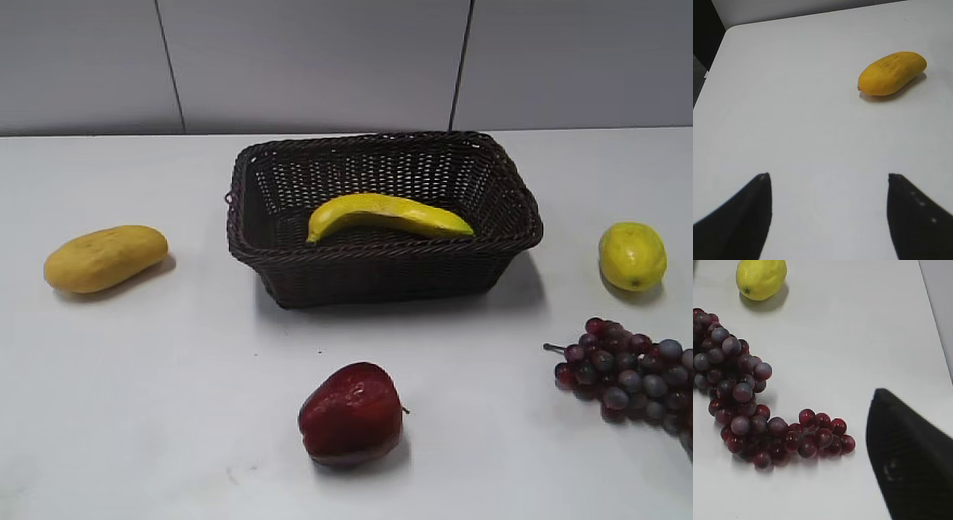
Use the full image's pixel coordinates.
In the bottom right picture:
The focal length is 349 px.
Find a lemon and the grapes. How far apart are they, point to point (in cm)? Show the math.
Lemon: pixel (762, 273), depth ≈ 39.8 cm
Grapes: pixel (732, 384), depth ≈ 31.1 cm
Gap in the image plane ≈ 11.9 cm
Depth gap = 39.8 - 31.1 = 8.7 cm
Total distance = √(gap in the image plane² + depth gap²) = √(11.9² + 8.7²) = 14.7 cm
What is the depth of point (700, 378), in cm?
33.0
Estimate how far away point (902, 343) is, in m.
0.425
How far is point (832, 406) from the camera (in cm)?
35.7
